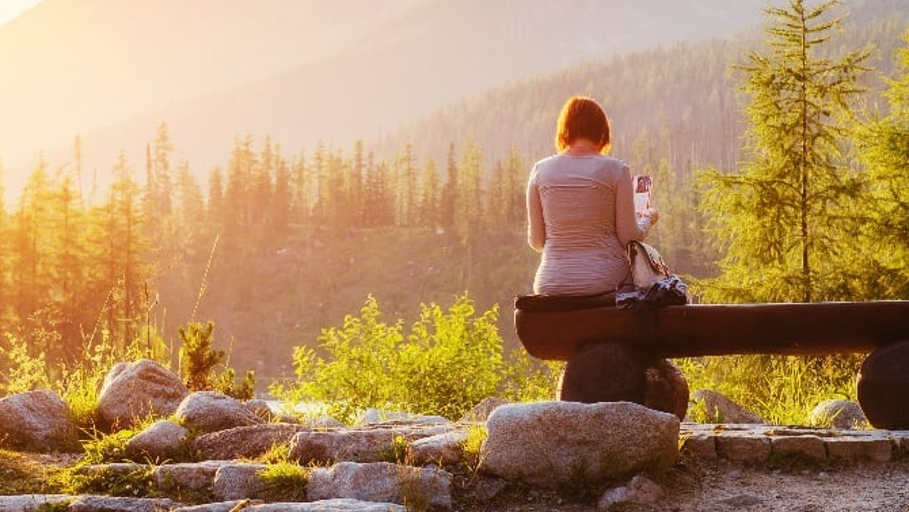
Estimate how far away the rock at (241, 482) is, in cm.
780.1
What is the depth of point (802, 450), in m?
8.016
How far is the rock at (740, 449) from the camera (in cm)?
811.7
